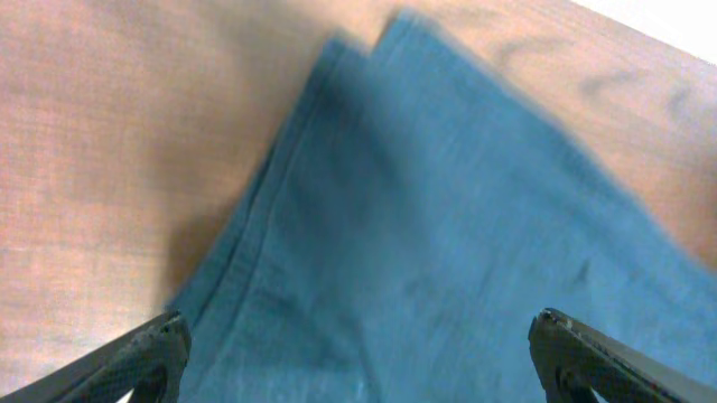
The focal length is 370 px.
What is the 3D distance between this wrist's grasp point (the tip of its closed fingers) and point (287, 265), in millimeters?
123

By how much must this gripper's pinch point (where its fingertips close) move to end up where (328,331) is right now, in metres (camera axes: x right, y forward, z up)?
(-0.018, 0.118, -0.042)

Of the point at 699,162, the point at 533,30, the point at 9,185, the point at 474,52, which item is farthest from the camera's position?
the point at 699,162

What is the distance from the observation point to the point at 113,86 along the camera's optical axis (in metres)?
0.192

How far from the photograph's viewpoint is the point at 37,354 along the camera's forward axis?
0.161 m

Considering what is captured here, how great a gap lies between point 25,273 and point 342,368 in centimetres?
16.4

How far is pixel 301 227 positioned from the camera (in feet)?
0.715

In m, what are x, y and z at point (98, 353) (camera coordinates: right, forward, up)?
(-0.051, 0.069, -0.029)

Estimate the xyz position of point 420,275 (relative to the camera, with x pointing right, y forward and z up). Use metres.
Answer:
(0.040, 0.243, -0.049)

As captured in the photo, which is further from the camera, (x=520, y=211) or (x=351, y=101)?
(x=520, y=211)

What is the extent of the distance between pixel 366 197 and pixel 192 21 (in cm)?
14.9

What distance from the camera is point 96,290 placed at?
17.4 centimetres

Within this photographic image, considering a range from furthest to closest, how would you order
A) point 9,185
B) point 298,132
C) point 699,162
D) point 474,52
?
point 699,162, point 474,52, point 298,132, point 9,185

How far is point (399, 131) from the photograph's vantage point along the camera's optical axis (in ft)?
0.841

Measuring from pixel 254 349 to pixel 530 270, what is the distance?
0.209 m

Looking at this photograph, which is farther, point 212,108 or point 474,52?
point 474,52

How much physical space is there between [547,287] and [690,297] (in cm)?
19.3

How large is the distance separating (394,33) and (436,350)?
0.227m

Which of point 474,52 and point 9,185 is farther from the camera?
point 474,52

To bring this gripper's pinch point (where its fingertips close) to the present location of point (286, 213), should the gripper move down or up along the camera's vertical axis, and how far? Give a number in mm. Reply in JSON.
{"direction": "up", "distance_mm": 27}

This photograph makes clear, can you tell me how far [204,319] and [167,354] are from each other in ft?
0.370

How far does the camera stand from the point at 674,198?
1.226 feet

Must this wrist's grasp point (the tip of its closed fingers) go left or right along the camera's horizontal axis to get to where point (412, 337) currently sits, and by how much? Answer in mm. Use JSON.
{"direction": "right", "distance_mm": 34}

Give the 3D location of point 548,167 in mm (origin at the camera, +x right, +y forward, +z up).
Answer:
(160, 309, 30)

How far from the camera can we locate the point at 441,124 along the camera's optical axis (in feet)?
0.893

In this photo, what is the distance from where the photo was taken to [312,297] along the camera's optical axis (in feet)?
0.699

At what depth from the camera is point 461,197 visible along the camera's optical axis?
268mm
